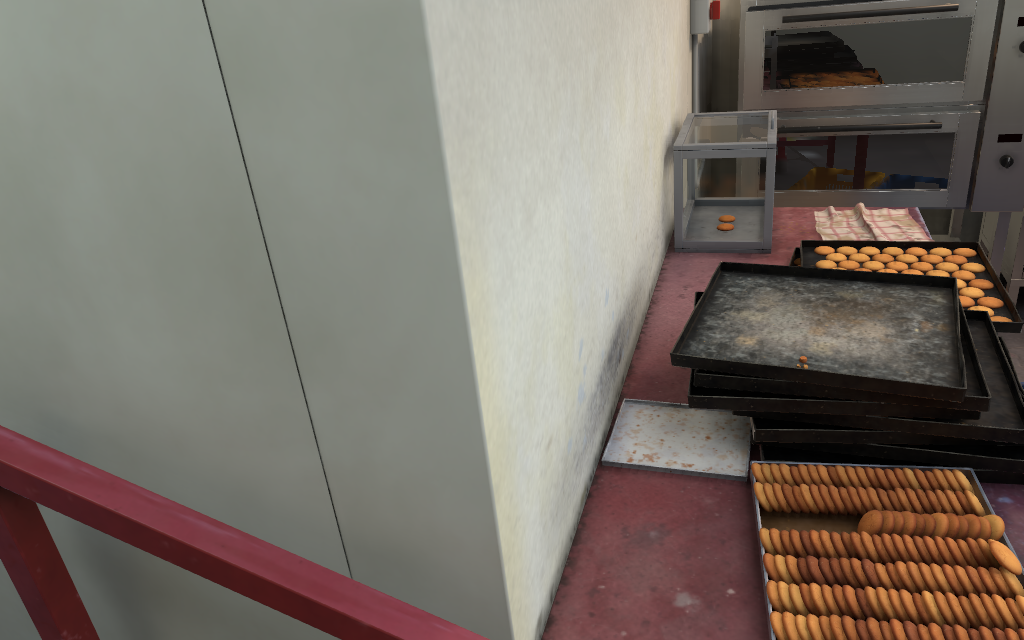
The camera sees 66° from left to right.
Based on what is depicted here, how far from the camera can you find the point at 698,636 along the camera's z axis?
99.0 cm

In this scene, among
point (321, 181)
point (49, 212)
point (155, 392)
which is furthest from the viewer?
point (155, 392)

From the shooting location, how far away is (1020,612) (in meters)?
0.929

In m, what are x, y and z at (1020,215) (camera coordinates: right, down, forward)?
(1.898, -0.390, 2.918)

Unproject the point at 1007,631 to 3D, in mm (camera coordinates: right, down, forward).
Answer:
(571, 359, 901)

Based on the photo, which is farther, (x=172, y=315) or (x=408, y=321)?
(x=172, y=315)

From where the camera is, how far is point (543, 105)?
931 mm

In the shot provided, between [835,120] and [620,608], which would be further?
[835,120]

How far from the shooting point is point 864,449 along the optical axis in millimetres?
1228

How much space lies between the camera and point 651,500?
123.0 cm

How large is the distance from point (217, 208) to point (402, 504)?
0.366 metres

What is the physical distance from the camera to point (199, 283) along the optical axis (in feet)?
2.619

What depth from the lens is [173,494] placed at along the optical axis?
0.967m

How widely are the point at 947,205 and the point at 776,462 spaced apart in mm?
1965

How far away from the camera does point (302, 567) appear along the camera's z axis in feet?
2.765

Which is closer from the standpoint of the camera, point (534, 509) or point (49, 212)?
point (49, 212)

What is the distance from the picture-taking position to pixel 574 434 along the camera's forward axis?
3.810ft

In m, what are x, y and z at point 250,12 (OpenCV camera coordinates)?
(-0.217, -0.255, 0.648)

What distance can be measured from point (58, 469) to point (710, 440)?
97.3 centimetres

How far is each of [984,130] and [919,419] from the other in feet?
6.047

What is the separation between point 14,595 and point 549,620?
2.699 ft

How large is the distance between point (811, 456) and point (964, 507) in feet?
0.776

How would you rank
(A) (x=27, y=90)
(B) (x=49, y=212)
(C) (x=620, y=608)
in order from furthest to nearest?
(C) (x=620, y=608) > (B) (x=49, y=212) > (A) (x=27, y=90)
